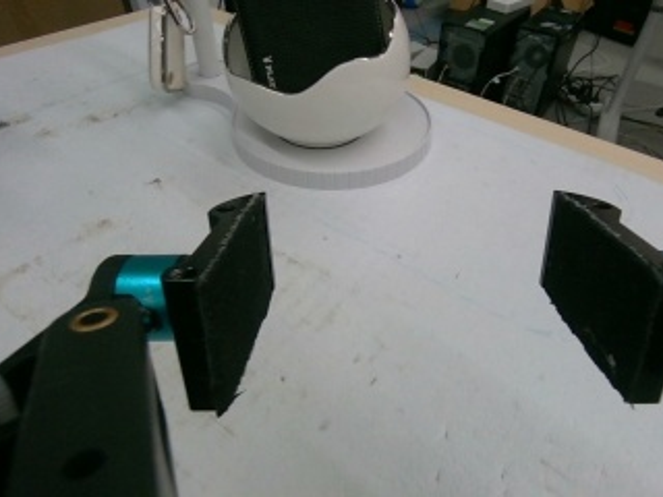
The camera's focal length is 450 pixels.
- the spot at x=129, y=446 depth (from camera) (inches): 2
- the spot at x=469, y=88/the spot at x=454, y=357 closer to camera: spot at x=454, y=357
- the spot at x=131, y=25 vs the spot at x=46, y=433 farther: spot at x=131, y=25
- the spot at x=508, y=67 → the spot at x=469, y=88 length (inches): 8
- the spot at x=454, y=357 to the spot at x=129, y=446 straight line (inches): 8
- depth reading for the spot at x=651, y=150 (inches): 59
